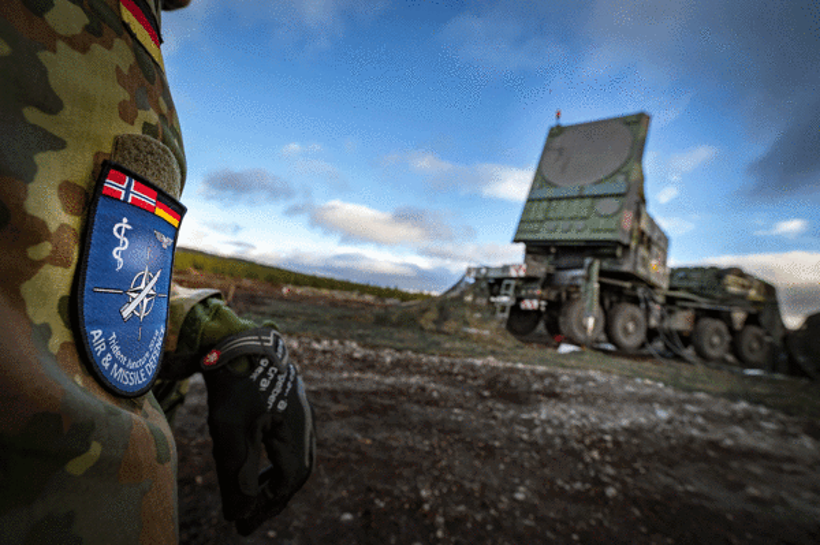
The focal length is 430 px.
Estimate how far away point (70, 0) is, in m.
0.236
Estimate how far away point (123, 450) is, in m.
0.218
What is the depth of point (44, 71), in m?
0.218
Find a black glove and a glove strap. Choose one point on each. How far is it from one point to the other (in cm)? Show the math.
Black glove: at (254, 424), depth ≈ 37.8 cm
Glove strap: at (248, 347), depth ≈ 38.2 cm
Offset across the image ≈ 6.8 cm
Depth offset = 38.2 - 37.8 = 0.4 cm
Distance = sqrt(offset across the image^2 + depth offset^2) = sqrt(6.8^2 + 0.4^2) = 6.8 cm
